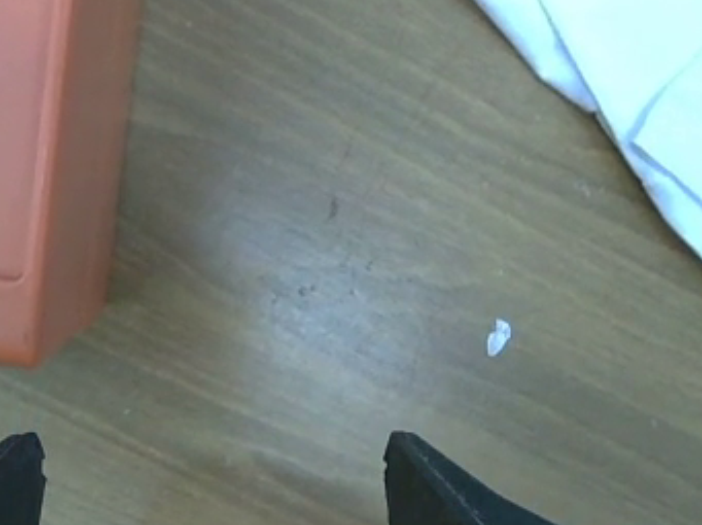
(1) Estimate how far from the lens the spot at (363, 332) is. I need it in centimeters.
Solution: 29.4 centimeters
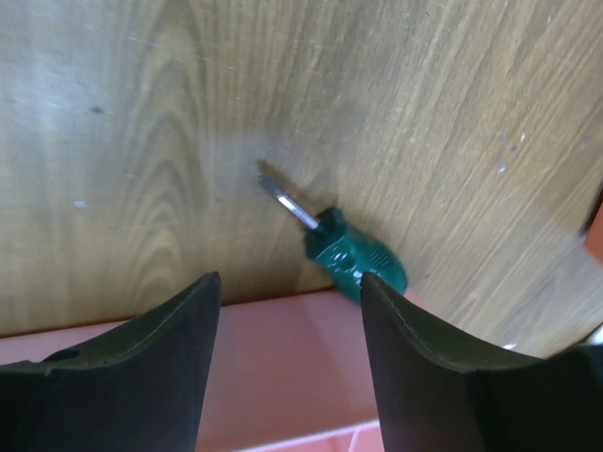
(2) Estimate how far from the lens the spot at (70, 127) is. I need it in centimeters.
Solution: 14.1 centimeters
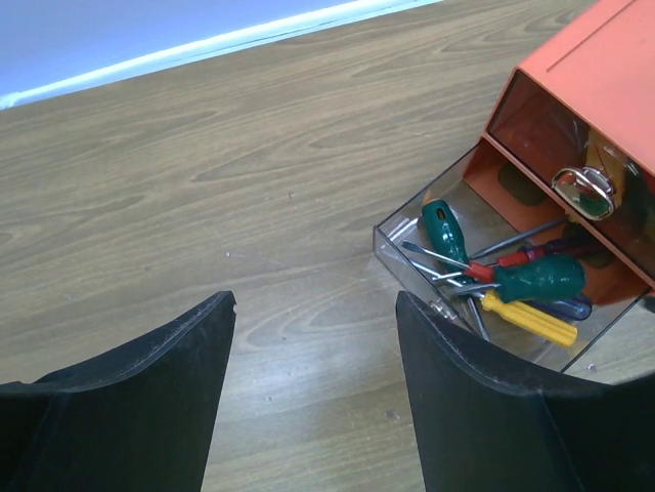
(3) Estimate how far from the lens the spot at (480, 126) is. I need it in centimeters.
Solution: 39.2 centimeters
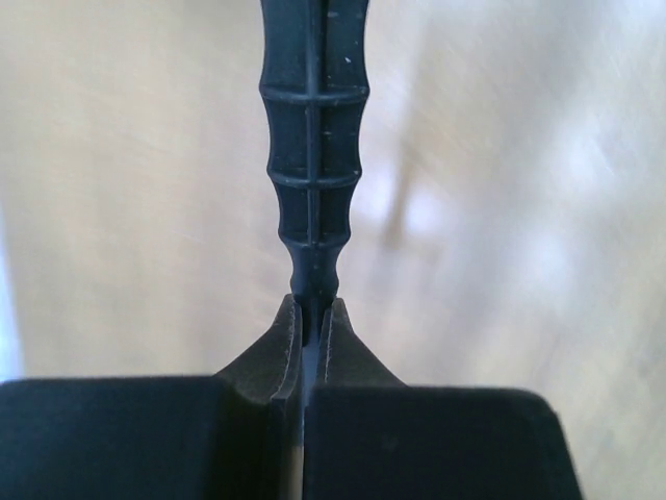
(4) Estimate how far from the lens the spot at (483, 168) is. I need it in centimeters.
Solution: 26.9 centimeters
